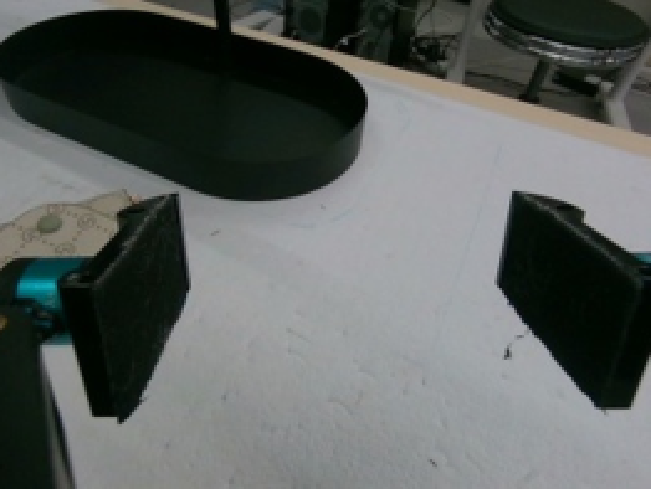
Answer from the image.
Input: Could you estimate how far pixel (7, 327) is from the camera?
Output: 0.063 m.
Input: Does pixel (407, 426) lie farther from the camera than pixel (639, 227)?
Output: Nope.
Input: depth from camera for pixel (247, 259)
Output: 0.239 m.
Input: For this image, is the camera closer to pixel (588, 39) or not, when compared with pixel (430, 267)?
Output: Nope.
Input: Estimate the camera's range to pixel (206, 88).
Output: 0.363 m.
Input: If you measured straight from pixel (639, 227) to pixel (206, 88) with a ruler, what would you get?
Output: 0.329 m.
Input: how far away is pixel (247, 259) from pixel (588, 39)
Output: 0.909 m.
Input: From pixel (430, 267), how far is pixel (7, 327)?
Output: 0.210 m.
